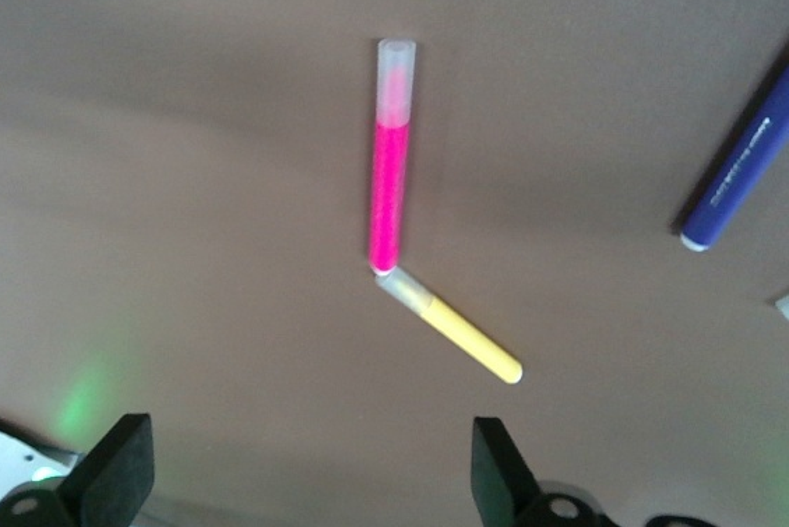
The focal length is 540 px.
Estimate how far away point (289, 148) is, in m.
0.271
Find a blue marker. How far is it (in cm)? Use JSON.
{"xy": [765, 134], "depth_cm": 22.6}
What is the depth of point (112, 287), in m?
0.360
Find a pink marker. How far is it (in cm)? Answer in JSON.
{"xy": [395, 51], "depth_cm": 22.6}
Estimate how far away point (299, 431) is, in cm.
46.3
